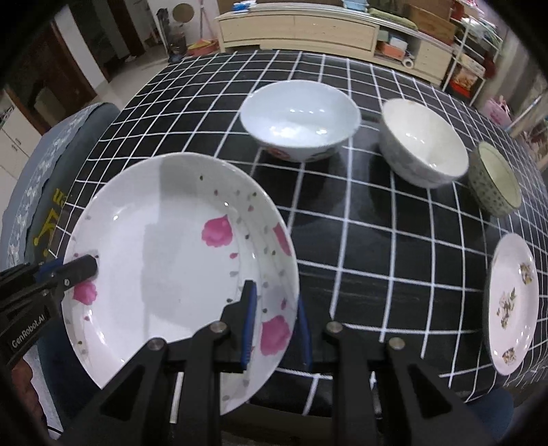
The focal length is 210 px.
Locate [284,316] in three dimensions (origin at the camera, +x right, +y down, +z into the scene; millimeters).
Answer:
(6, 45, 107)

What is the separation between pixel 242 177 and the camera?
0.131m

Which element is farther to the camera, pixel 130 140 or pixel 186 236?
pixel 130 140

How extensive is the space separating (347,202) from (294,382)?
17.5 centimetres

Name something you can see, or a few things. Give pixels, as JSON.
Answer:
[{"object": "small flowered plate", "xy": [510, 302]}]

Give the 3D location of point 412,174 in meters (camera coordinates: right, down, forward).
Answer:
(0.134, -0.057, 0.165)

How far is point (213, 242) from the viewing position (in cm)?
14.6

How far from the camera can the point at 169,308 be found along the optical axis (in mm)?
134

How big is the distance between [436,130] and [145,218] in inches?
12.85

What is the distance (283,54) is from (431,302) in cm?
51.0

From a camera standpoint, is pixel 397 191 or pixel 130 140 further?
pixel 130 140

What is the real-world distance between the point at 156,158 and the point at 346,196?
17.8cm

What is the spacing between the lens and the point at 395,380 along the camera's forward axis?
4.8 centimetres

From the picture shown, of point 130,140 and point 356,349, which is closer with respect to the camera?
point 356,349

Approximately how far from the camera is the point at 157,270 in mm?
143

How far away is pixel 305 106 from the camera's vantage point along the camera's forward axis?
209 millimetres

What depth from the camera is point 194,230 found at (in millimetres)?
150

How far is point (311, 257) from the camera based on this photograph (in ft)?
0.599
